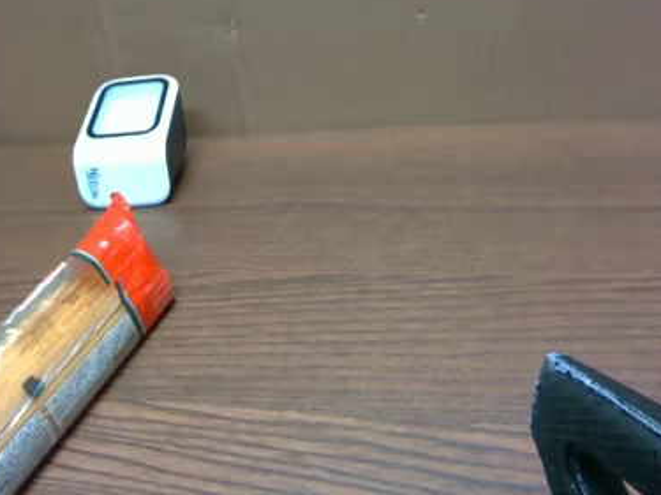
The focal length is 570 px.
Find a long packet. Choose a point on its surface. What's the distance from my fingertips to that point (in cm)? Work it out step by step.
Where the fingertips would meet: at (252, 385), depth ≈ 9.5 cm
Long packet: at (50, 354), depth ≈ 29.7 cm
Forward = object depth - fingertip depth = 29.7 - 9.5 = 20.2 cm
Right of the fingertips ≈ -10.6 cm
Down from the fingertips ≈ 5.9 cm
Distance = sqrt(forward^2 + right^2 + down^2) = sqrt(20.2^2 + (-10.6)^2 + 5.9^2) = 23.6 cm
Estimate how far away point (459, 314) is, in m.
0.354
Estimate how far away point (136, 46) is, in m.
0.650
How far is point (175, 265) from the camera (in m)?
0.446
